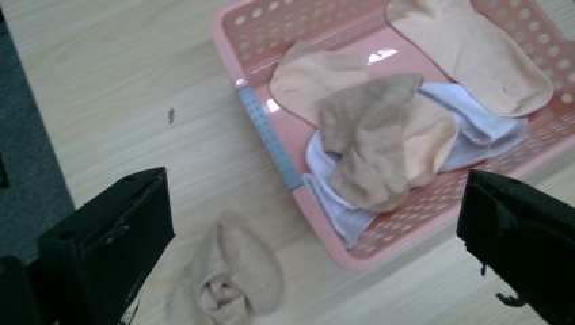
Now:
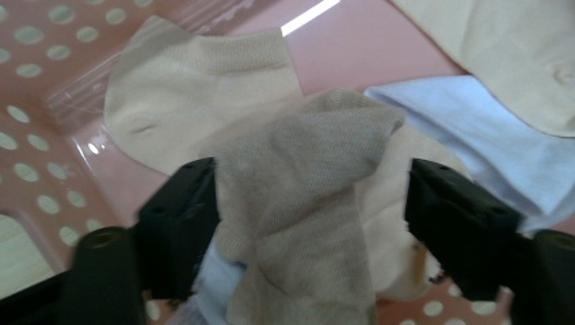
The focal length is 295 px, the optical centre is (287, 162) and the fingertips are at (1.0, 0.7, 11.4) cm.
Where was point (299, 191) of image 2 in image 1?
[379, 106]
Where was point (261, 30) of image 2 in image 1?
[352, 51]
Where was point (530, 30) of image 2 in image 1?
[490, 65]
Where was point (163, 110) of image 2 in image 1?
[300, 83]
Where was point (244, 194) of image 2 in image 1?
[347, 116]
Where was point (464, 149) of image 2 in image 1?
[454, 111]
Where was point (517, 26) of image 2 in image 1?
[482, 63]
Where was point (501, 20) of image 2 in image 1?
[473, 59]
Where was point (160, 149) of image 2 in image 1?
[296, 102]
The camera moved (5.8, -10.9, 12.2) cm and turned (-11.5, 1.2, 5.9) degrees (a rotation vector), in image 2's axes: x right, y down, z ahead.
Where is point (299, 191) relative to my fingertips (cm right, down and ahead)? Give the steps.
In image 1: (379, 106)
Lens distortion: small
Without the rotation = (379, 106) rotated by (11.5, -1.2, -5.9) degrees = (368, 32)
Disparity in y = 32 - 191 = -159 px
Pixels from centre = 32 - 162 = -130 px
Depth = (focal length * move down - pixels from centre * move ahead) / disparity = (295 * (-10.9) - (-130) * 12.2) / (-159) = (-3215.5 - (-1586)) / (-159) = -1629.5 / (-159) = 10.2 cm
Right of the camera = (x - centre x) * depth / focal length = (299 - 287) * 10.2 / 295 = 0.4 cm
Down from the camera = (y - centre y) * depth / focal length = (191 - 162) * 10.2 / 295 = 1.0 cm
From the fingertips = (right, down, depth) - fingertips = (0.4, 1.0, 10.2) - (1.0, 0.7, 11.4) = (-0.6, 0.3, -1.2) cm
Is that point where the fingertips would close? yes
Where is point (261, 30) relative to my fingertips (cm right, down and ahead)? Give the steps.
In image 1: (352, 51)
Lens distortion: small
Without the rotation = (352, 51) rotated by (11.5, -1.2, -5.9) degrees = (336, -29)
Disparity in x = 336 - 261 = 75 px
Pixels from centre = 336 - 287 = 49 px
Depth = (focal length * move right - pixels from centre * move ahead) / disparity = (295 * 5.8 - 49 * 12.2) / 75 = (1711 - 597.8) / 75 = 1113.2 / 75 = 14.8 cm
Right of the camera = (x - centre x) * depth / focal length = (261 - 287) * 14.8 / 295 = -1.3 cm
Down from the camera = (y - centre y) * depth / focal length = (30 - 162) * 14.8 / 295 = -6.6 cm
From the fingertips = (right, down, depth) - fingertips = (-1.3, -6.6, 14.8) - (1.0, 0.7, 11.4) = (-2.3, -7.3, 3.4) cm
Is that point where the fingertips would close? no
